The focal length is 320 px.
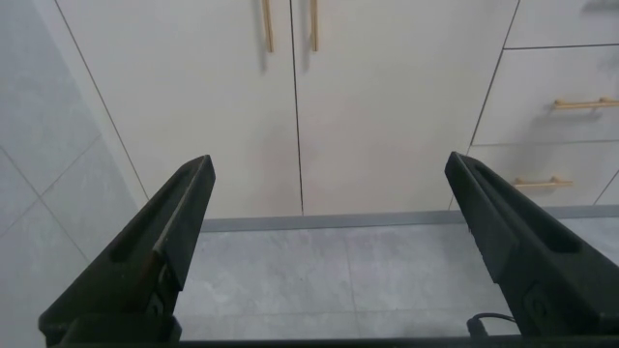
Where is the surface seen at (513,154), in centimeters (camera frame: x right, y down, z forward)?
(53.3, -6.5, 79.5)

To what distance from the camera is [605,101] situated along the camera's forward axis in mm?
702

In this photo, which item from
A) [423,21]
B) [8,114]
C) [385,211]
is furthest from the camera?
[385,211]

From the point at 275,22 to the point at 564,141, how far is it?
2.535 feet

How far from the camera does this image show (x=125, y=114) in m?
0.667

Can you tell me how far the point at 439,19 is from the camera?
0.574 m

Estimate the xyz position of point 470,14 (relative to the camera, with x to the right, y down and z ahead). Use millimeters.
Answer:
(304, -305, 569)

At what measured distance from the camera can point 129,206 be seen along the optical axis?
79.5 centimetres

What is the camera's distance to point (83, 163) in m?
0.634

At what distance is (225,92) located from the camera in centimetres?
65.1

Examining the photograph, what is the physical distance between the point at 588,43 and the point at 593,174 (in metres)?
0.437

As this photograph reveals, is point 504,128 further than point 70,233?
Yes

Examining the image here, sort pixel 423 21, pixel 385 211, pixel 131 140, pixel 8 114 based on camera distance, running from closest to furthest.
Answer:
pixel 8 114 → pixel 423 21 → pixel 131 140 → pixel 385 211

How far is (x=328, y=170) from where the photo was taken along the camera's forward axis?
801 mm

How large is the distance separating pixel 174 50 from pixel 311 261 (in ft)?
2.096

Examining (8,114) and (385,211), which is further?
(385,211)

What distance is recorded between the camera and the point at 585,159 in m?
0.829

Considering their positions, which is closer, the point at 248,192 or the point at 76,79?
the point at 76,79

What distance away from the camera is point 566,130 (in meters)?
0.759

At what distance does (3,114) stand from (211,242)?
0.607 metres

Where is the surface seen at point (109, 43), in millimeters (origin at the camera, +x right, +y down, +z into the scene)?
(-367, -255, 575)

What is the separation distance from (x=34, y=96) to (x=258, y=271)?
25.07 inches

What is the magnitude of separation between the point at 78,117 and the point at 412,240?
90.5cm
